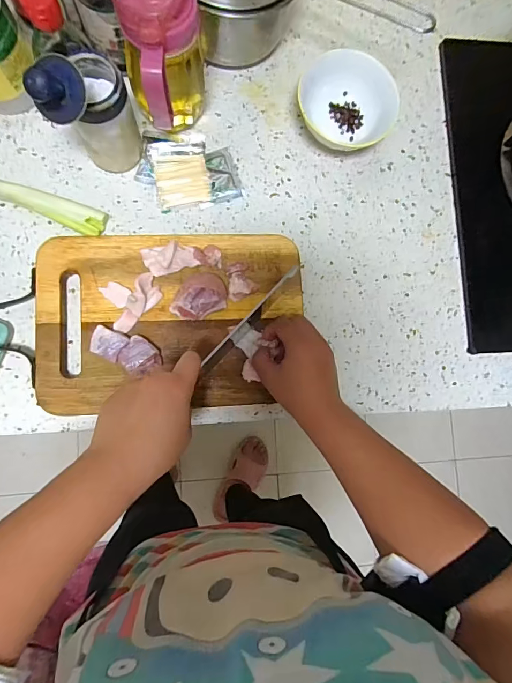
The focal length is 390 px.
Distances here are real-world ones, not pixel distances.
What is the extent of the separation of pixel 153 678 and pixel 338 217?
0.481 metres

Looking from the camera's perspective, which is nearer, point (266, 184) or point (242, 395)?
point (242, 395)

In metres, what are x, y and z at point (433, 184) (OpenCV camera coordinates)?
(0.241, -0.213, 0.529)

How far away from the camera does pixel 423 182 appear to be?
528 millimetres

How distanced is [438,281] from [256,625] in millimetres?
450

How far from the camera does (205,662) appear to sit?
19.8cm

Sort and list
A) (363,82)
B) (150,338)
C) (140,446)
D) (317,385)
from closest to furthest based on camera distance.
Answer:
(140,446)
(317,385)
(150,338)
(363,82)

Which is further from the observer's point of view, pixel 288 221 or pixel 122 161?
pixel 288 221

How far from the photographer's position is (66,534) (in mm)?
252

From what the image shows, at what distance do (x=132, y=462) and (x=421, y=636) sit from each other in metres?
0.210

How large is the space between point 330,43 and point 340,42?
1.4cm

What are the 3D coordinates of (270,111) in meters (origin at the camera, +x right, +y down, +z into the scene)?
(0.019, -0.301, 0.510)

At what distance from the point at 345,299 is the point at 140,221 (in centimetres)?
27.4

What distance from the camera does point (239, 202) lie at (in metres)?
0.491

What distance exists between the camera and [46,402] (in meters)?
0.420

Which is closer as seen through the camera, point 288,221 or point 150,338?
point 150,338

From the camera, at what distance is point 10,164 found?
0.465 meters

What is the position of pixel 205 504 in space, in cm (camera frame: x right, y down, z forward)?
(-15.2, 49.5, 117.9)

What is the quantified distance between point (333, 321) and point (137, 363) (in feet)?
0.796

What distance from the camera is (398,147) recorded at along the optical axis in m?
0.527

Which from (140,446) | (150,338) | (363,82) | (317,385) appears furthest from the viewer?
(363,82)

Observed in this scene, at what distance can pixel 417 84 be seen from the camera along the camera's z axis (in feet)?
1.781

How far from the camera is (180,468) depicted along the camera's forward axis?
120.7cm
